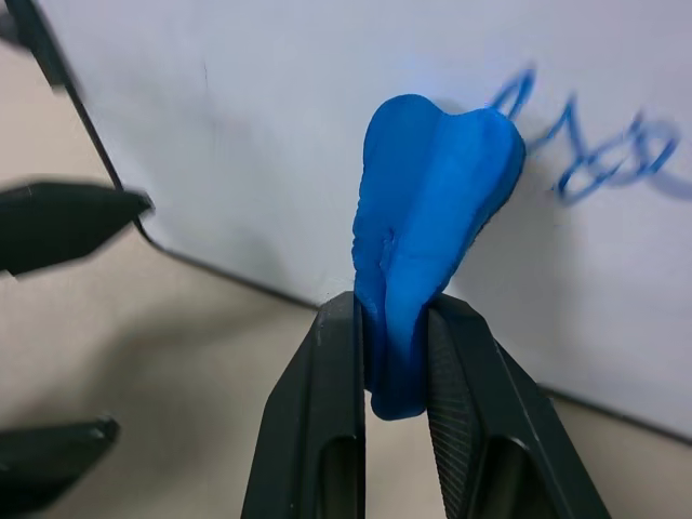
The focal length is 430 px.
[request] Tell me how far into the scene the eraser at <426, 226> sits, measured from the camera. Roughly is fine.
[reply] about 8 cm
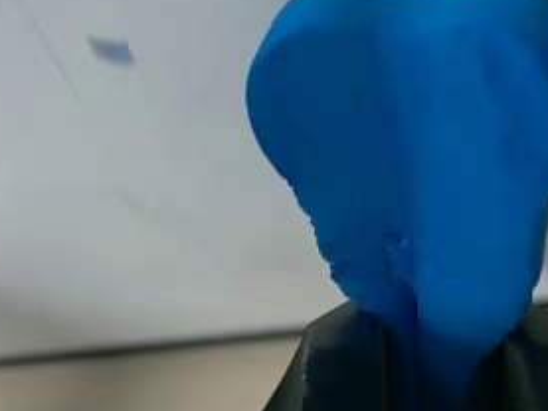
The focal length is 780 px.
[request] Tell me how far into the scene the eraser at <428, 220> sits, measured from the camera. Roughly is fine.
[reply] about 8 cm
